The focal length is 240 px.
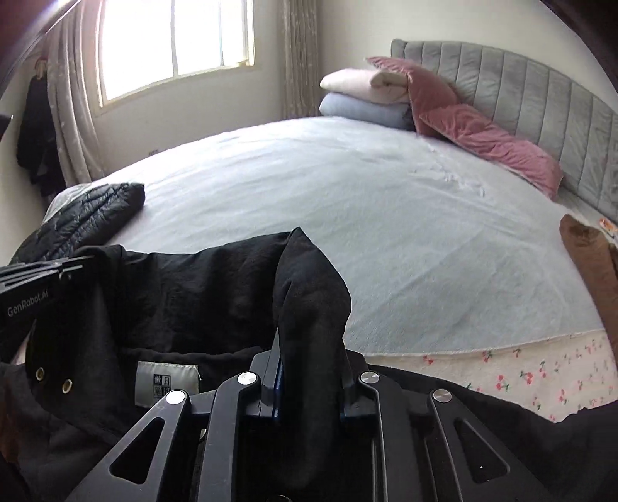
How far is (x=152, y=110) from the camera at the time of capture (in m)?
1.254

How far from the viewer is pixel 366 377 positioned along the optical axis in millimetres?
77

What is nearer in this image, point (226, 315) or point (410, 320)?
point (226, 315)

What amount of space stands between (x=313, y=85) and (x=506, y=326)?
2.350 meters

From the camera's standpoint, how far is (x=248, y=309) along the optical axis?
16.0 centimetres

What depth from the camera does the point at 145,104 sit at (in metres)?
1.183

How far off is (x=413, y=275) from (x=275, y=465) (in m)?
0.216

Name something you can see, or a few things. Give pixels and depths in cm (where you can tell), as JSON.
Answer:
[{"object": "floral sheet", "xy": [541, 371]}, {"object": "white sewn-in label", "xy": [168, 382]}, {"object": "pink velvet pillow", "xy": [491, 143], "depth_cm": 66.3}, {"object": "bright window", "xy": [174, 43]}, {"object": "grey padded headboard", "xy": [522, 100]}, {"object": "pale blue blanket", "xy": [386, 216], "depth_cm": 31.9}]

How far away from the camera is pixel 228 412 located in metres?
0.059

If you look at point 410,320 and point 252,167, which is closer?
point 410,320

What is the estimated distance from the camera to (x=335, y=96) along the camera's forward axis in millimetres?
1117

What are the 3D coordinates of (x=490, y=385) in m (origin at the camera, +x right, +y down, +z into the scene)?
(0.147, 0.094, 0.135)

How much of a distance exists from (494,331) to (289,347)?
204mm

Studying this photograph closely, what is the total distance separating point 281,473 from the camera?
6.3 centimetres

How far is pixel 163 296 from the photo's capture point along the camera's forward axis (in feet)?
0.563

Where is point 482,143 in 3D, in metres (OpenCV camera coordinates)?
(0.708, -0.523, 0.684)

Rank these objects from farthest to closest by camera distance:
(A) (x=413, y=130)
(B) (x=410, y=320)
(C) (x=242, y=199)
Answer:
(A) (x=413, y=130) → (C) (x=242, y=199) → (B) (x=410, y=320)

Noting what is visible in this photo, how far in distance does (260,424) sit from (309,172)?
1.497 ft
